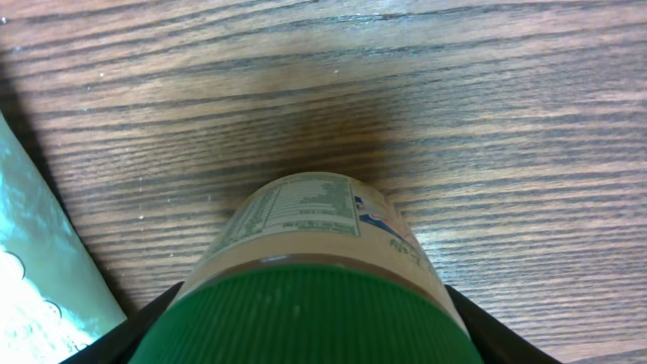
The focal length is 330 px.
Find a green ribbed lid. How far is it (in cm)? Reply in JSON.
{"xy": [286, 313], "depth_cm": 5.3}
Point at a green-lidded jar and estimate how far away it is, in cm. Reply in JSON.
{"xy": [313, 288], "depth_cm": 5.7}
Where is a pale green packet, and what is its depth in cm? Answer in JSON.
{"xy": [59, 307], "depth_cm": 10.8}
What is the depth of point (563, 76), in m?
0.101
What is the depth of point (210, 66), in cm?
10.5
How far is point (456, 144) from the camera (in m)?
0.108
